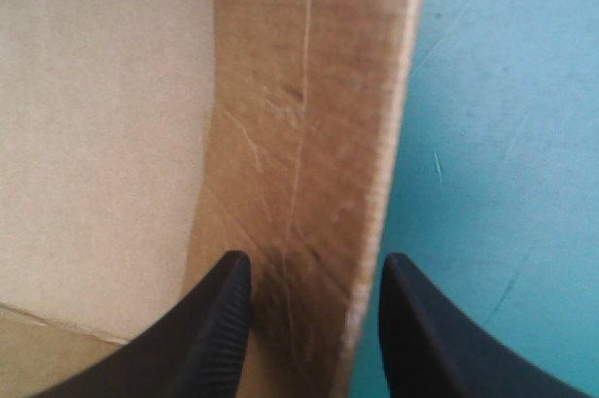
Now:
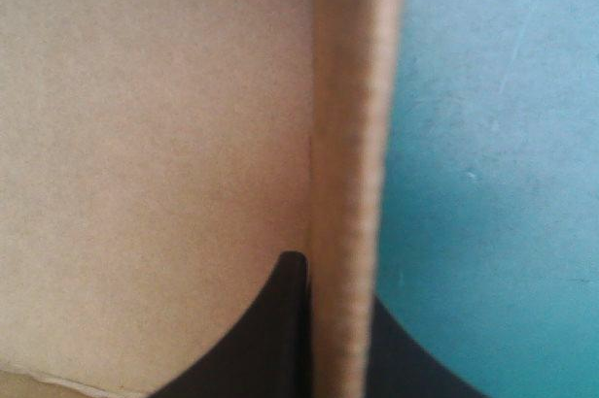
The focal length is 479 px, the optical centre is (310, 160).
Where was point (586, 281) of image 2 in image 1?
hidden
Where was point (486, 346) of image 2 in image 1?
hidden
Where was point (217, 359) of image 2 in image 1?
on the gripper
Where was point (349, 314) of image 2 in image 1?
on the gripper
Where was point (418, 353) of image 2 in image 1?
on the gripper
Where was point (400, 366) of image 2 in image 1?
on the gripper
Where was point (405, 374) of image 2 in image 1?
on the gripper
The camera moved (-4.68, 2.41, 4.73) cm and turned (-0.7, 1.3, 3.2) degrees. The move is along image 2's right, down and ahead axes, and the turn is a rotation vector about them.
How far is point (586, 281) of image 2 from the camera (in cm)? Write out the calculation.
Match in image 1: hidden, so can't triangulate
Depth ≈ 14.9 cm
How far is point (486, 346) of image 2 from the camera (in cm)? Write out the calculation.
Match in image 1: hidden, so can't triangulate
Depth ≈ 15.8 cm
